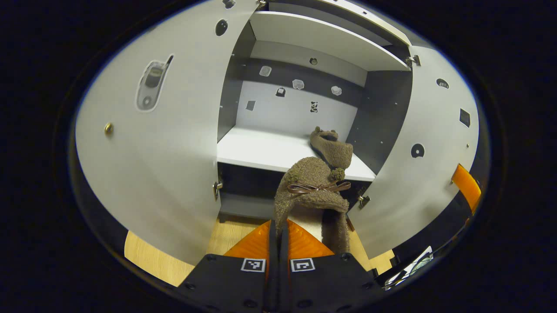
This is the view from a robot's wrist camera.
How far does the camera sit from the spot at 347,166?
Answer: 13.2 in
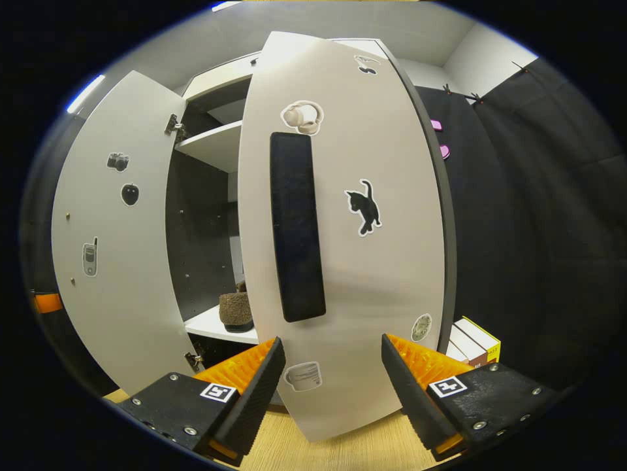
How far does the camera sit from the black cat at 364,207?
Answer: 8.6 in
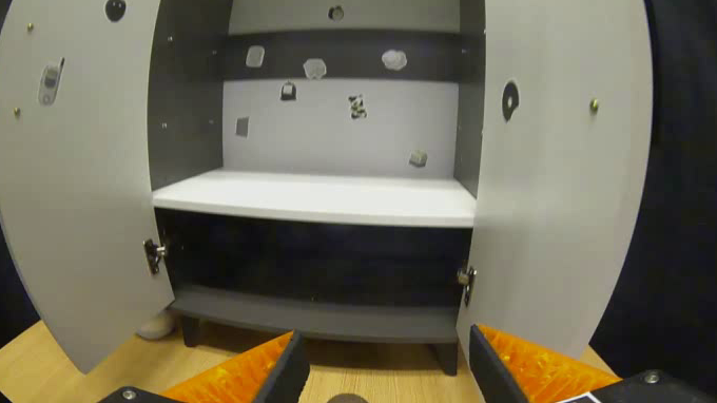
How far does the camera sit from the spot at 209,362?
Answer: 18.9 in
